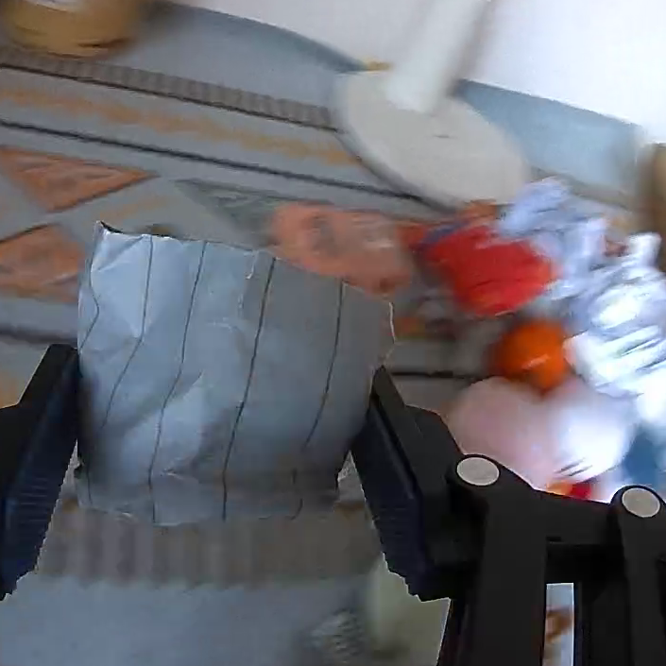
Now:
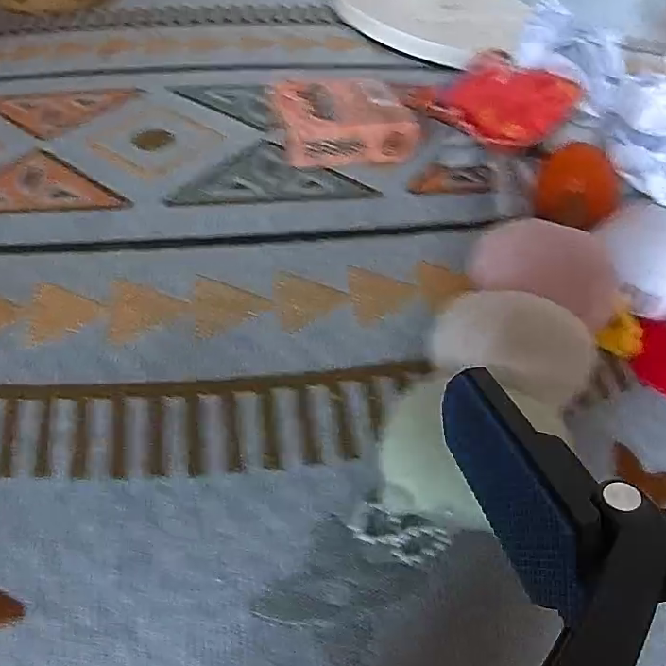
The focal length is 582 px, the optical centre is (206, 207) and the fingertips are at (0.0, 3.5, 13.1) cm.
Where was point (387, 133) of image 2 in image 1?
[375, 275]
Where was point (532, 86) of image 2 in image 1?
[515, 261]
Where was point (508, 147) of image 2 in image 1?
[481, 311]
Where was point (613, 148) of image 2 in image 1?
[573, 331]
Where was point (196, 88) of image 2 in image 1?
[203, 185]
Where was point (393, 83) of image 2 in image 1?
[383, 219]
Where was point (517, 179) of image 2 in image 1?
[481, 339]
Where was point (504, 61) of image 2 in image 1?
[492, 225]
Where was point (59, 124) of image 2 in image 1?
[68, 198]
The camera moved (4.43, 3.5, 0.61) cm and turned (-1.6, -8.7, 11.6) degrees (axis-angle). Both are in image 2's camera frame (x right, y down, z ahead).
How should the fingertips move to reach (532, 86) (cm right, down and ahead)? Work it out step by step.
In image 1: (515, 261)
Lens distortion: large, but it mostly cancels out here
Corrected for the turn = (515, 261) rotated by (1.6, 8.7, -11.6) degrees = (642, 170)
Shift in x = 642 - 532 = 110 px
Pixels from centre = 642 - 206 = 436 px
Depth = (focal length * move right - pixels from centre * move ahead) / shift = (582 * 4.43 - 436 * 0.61) / 110 = (2578.26 - 265.96) / 110 = 2312.3 / 110 = 21.0 cm
Right of the camera ≈ 13.5 cm
Down from the camera ≈ -5.0 cm
From the fingertips = (right, down, depth) - fingertips = (13.5, -5.0, 21.0) - (0.0, 3.5, 13.1) = (13.5, -8.5, 7.9) cm
Would the fingertips close on that exact spot? no
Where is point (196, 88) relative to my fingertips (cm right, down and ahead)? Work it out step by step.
In image 1: (203, 185)
Lens distortion: small
Corrected for the turn = (203, 185) rotated by (1.6, 8.7, -11.6) degrees = (285, 161)
Shift in x = 285 - 196 = 89 px
Pixels from centre = 285 - 206 = 79 px
Depth = (focal length * move right - pixels from centre * move ahead) / shift = (582 * 4.43 - 79 * 0.61) / 89 = (2578.26 - 48.19) / 89 = 2530.07 / 89 = 28.4 cm
Right of the camera = (x - centre x) * depth / focal length = (196 - 206) * 28.4 / 582 = -0.5 cm
Down from the camera = (y - centre y) * depth / focal length = (88 - 207) * 28.4 / 582 = -5.8 cm
From the fingertips = (right, down, depth) - fingertips = (-0.5, -5.8, 28.4) - (0.0, 3.5, 13.1) = (-0.5, -9.3, 15.3) cm
Would the fingertips close on that exact spot? no
